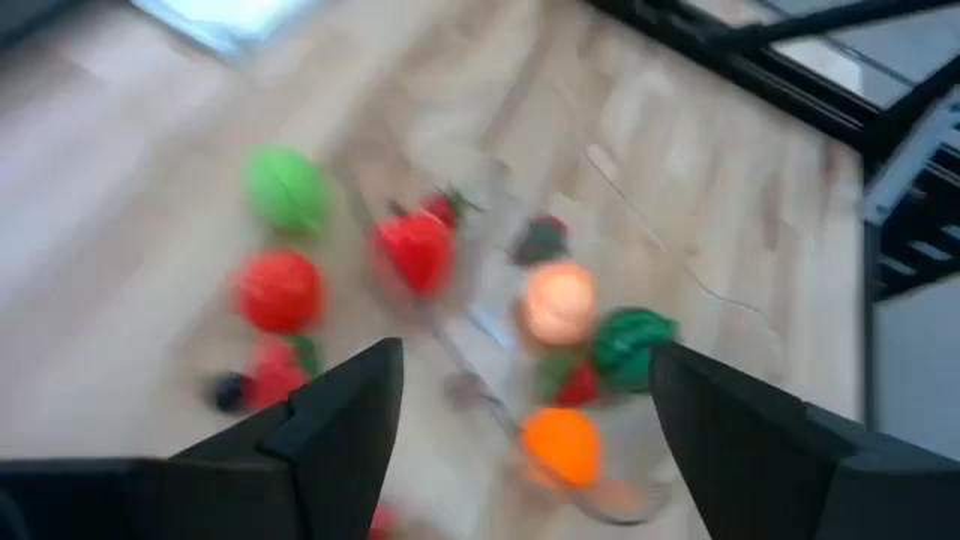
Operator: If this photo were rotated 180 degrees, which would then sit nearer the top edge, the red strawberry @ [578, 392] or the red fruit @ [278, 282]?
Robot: The red strawberry
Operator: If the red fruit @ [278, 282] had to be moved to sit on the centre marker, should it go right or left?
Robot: Right
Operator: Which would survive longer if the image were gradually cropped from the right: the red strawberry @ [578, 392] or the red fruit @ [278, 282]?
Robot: The red fruit
